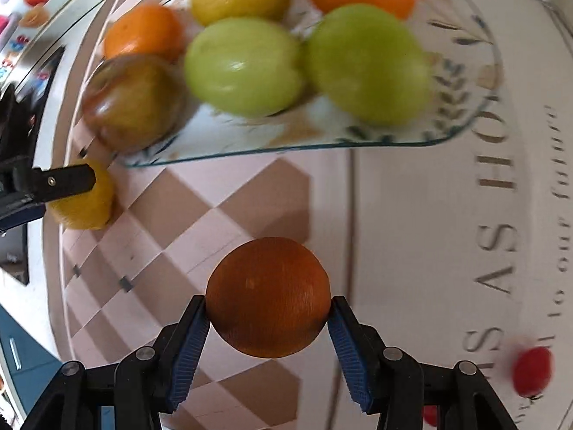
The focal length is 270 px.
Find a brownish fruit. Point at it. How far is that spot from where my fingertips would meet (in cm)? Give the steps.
Where the fingertips would meet: pixel (270, 306), depth ≈ 12.9 cm
Brownish fruit: pixel (268, 293), depth ≈ 9.4 cm
Ahead = object depth − fingertip depth = 9.4 − 12.9 = -3.5 cm
Right of the fingertips ≈ -0.1 cm
Down from the fingertips ≈ -1.5 cm
Straight-line distance = √(ahead² + right² + down²) = √((-3.5)² + (-0.1)² + (-1.5)²) = 3.8 cm
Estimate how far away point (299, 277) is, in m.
0.098
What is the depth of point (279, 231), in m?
0.147
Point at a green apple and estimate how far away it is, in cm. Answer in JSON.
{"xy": [364, 58], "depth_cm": 8.3}
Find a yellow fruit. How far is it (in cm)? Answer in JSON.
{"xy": [87, 211], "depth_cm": 15.2}
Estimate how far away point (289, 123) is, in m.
0.134
